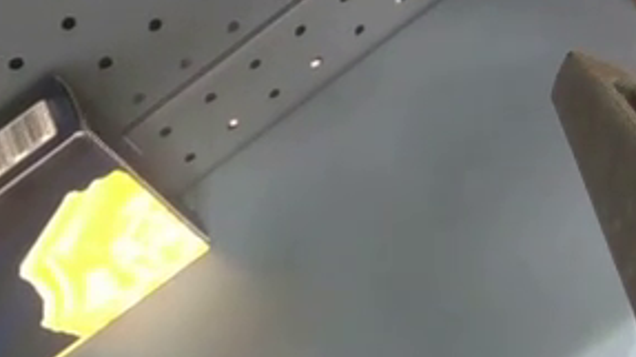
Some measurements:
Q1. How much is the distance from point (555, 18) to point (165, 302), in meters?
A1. 0.213m

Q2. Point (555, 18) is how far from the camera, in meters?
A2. 0.330m

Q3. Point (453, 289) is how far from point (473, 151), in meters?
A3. 0.060m

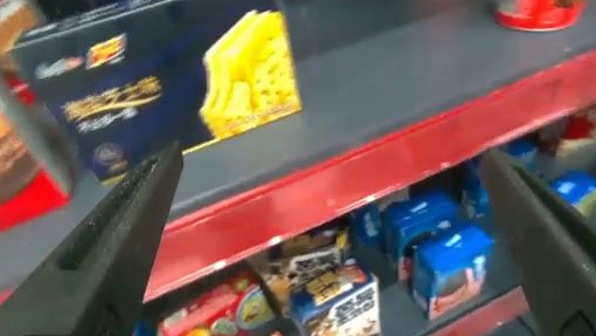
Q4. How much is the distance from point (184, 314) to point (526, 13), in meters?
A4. 0.554m

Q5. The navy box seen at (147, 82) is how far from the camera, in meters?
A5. 0.246m

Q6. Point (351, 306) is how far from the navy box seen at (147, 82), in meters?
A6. 0.365m

